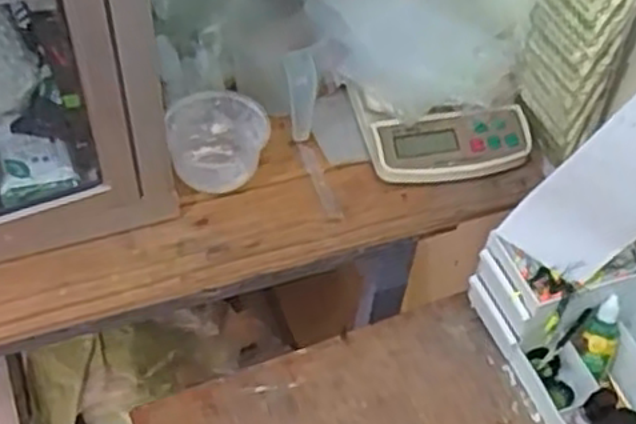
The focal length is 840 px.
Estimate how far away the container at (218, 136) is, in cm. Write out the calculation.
Edges: (165, 135), (270, 135)
True span ≈ 10.1 cm
Span in the image = 270 − 165 = 105 px
Depth = focal length × true span ÷ span in the image = 840 × 10.1 ÷ 105 = 80.8 cm
